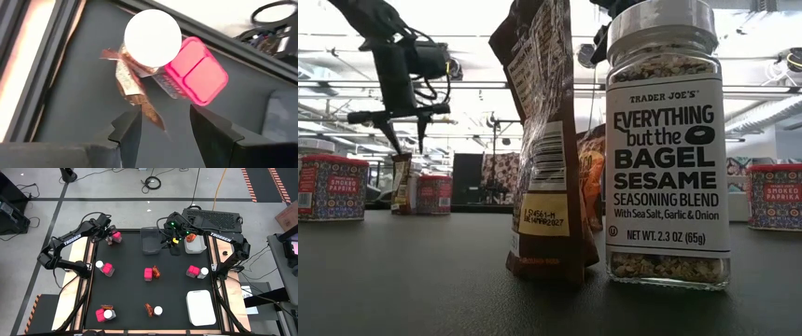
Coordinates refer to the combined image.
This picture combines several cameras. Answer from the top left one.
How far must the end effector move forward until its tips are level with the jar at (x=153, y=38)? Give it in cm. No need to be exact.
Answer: 4
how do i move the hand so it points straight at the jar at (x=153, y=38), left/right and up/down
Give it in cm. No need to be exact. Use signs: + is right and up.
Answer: (-1, +5)
